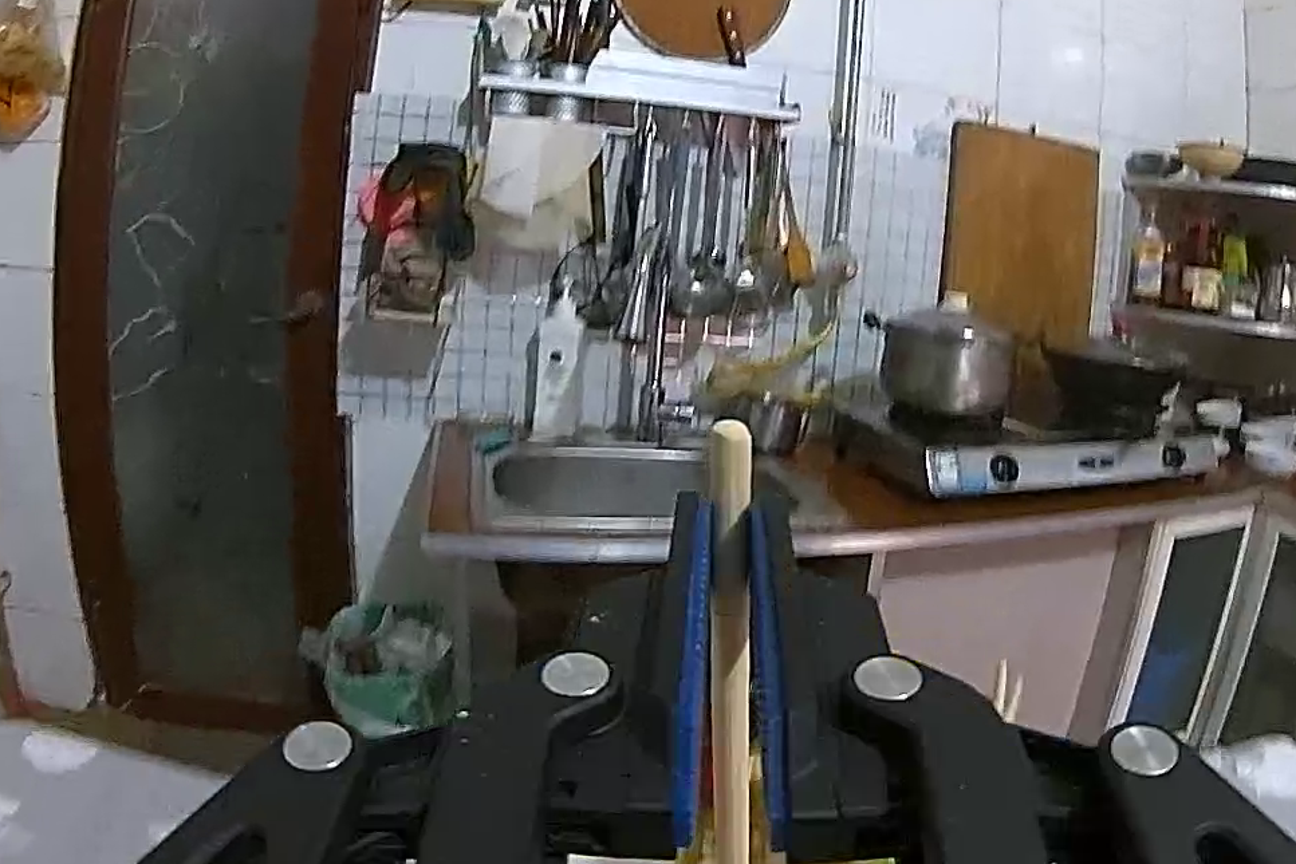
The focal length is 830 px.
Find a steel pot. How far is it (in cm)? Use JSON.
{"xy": [946, 358], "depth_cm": 134.4}
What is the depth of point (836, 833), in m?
0.062
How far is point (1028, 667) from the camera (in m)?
1.318
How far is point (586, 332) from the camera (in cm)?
150.1
